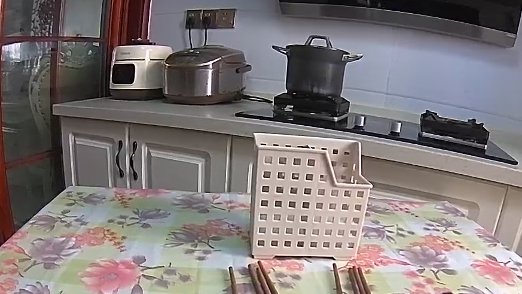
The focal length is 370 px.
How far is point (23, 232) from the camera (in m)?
0.457
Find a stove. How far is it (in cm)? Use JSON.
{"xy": [311, 106], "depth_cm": 111.7}
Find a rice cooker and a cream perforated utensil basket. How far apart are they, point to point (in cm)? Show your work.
Rice cooker: at (204, 74), depth ~ 121.5 cm
Cream perforated utensil basket: at (307, 200), depth ~ 44.7 cm
Offset across the image ~ 51.2 cm
Depth offset = 121.5 - 44.7 = 76.8 cm
Distance = sqrt(offset across the image**2 + depth offset**2) = sqrt(51.2**2 + 76.8**2) = 92.3 cm
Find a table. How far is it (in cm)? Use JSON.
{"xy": [100, 281], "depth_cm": 37.8}
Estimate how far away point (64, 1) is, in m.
1.244
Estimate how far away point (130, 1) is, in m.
1.549
